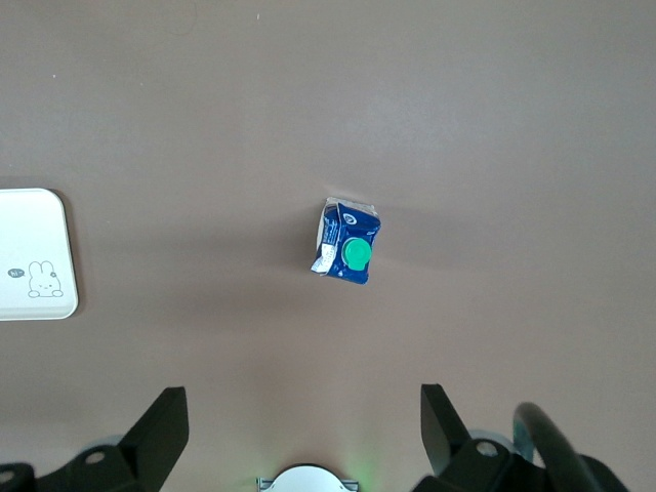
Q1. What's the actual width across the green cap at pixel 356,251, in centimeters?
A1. 3.2 cm.

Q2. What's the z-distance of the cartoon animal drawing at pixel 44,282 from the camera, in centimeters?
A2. 66.2 cm.

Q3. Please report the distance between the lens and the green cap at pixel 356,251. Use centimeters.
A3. 44.0 cm.

